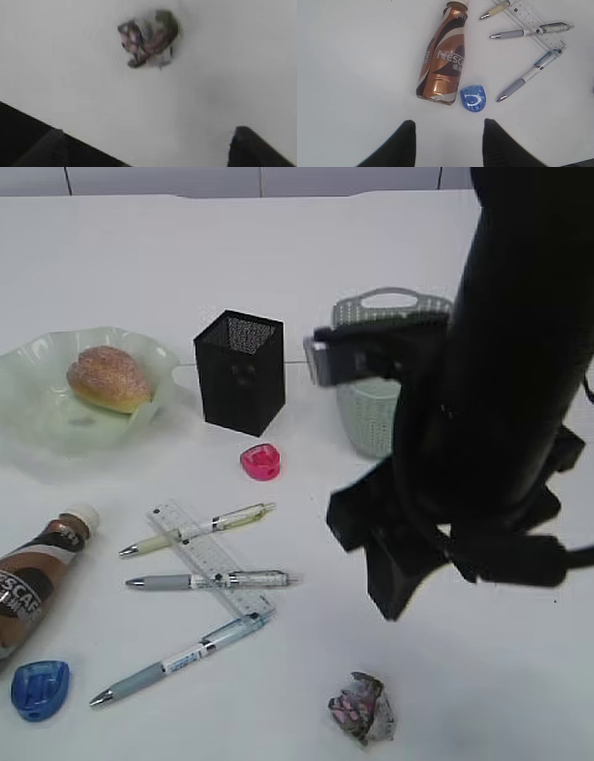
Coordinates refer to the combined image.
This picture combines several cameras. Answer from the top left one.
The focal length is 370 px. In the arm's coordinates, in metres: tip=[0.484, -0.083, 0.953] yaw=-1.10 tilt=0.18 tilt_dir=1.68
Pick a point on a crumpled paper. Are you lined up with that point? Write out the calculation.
Crumpled paper: at (149, 39)
Spot straight below the gripper: (176, 21)
Error right in the image: about -0.018 m
Error up in the image: about -0.010 m
Image right, in the arm's axes = (cos(yaw), sin(yaw)) = (cos(-1.10), sin(-1.10)) = (0.454, -0.891)
Image up, in the arm's axes = (-sin(yaw), cos(yaw)) = (0.891, 0.454)
Move = error right * image right + error up * image up = -0.018 * (0.454, -0.891) + (-0.010) * (0.891, 0.454) = (-0.017, 0.011) m
Target = tip + move = (0.484, -0.083) + (-0.017, 0.011) = (0.467, -0.072) m
Distance to move = sqrt((-0.017)^2 + 0.011^2) = 0.02025 m
Lined up (within 0.02 m)? 0.02025 >= 0.02, so no
